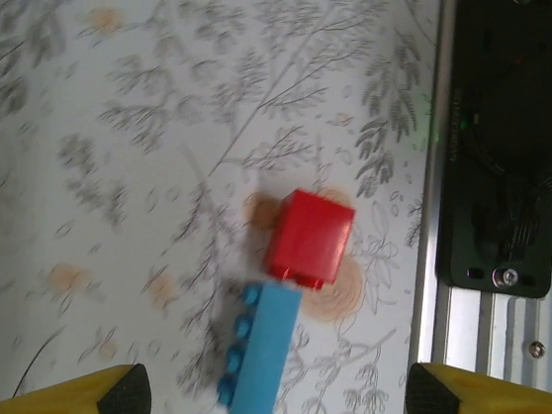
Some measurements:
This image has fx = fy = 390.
Does the small red plastic brick located at <309, 239> lie closer than 200 millimeters to the tips of the claw? Answer yes or no. Answer: yes
